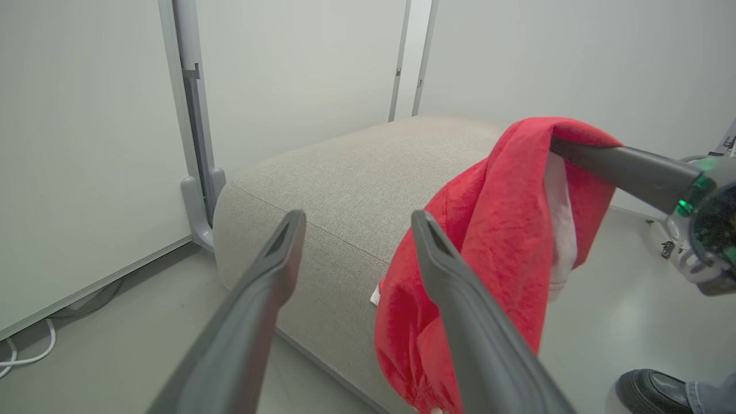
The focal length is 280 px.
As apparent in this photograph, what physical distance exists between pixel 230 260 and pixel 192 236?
0.346 meters

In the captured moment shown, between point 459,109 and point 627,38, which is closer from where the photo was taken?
point 627,38

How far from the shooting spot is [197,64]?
62.8 centimetres

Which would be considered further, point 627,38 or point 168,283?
point 627,38

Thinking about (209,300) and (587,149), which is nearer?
(587,149)

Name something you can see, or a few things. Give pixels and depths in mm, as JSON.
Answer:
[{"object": "jersey", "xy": [495, 230], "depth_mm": 133}]

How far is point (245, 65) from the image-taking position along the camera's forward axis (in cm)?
73.2

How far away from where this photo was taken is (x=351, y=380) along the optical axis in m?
0.421

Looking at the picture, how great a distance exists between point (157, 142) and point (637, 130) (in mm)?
1583

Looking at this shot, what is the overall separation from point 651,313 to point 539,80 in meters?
0.918

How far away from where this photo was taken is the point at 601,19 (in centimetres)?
97.9

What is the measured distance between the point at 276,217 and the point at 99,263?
47.4 cm

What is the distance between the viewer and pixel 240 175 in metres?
0.519

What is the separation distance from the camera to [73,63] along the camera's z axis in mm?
446

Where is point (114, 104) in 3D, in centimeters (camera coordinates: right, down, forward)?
(-48.9, -17.9, 51.8)

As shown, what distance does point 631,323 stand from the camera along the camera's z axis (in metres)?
0.734

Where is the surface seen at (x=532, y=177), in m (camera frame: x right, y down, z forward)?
(0.078, -0.010, 0.133)

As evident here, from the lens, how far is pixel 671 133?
3.275ft
